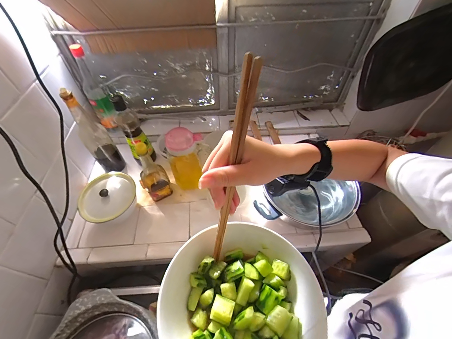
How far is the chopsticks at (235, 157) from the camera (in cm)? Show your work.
Edge pixels: (251, 53), (218, 260)
Real size: about 21.8 cm
Size in the image = sqrt((251 - 218)^2 + (260 - 53)^2) = 210 px
Focal length: about 210 px
Distance = focal length * real size / size in the image = 210 * 21.8 / 210 = 21.8 cm
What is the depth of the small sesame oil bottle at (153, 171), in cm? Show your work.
Edge pixels: (136, 143), (163, 198)
Real size: about 17.2 cm
Size in the image = sqrt((163 - 136)^2 + (198 - 143)^2) = 61 px
Distance = focal length * real size / size in the image = 210 * 17.2 / 61 = 59.2 cm
